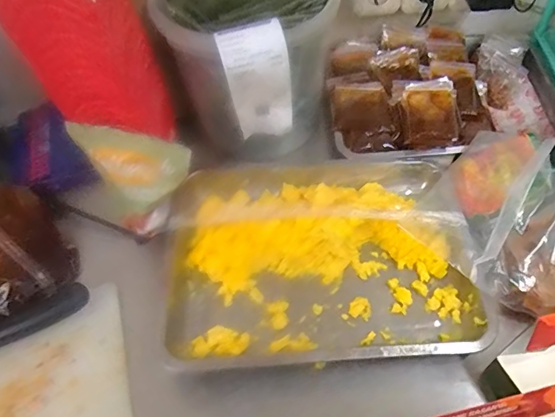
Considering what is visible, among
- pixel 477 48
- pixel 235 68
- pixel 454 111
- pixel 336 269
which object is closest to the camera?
pixel 235 68

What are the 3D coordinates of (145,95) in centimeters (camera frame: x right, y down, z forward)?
(-16.8, -14.5, 59.5)

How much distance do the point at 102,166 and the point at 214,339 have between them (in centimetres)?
24.1

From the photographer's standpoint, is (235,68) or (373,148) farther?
(373,148)

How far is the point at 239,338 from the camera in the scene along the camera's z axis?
21.97 inches

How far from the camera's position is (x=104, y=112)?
0.57 metres

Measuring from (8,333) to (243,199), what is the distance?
1.089 feet

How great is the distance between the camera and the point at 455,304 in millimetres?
562

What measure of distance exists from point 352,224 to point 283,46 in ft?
0.80

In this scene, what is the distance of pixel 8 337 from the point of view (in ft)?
1.89

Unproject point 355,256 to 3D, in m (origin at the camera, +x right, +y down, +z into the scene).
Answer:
(0.108, 0.066, 0.615)

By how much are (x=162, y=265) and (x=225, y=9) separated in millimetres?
362

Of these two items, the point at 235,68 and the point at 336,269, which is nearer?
the point at 235,68

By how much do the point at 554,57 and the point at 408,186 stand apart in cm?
44.2

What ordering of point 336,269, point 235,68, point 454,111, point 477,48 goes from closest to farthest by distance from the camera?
1. point 235,68
2. point 336,269
3. point 454,111
4. point 477,48

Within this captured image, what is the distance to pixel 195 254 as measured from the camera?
0.61 m

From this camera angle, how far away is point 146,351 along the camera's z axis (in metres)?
0.56

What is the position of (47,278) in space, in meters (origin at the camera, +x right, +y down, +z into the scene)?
(-0.303, 0.092, 0.628)

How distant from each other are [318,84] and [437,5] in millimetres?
261

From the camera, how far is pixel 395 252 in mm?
607

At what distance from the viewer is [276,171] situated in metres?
0.68

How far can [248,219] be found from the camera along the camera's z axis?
626 millimetres

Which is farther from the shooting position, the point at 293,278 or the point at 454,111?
the point at 454,111
